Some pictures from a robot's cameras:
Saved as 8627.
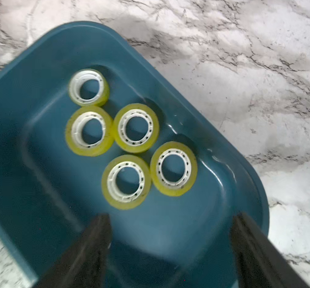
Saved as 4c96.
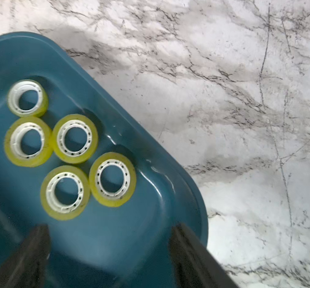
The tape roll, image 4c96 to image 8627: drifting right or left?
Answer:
right
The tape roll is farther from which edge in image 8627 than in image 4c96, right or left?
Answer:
left
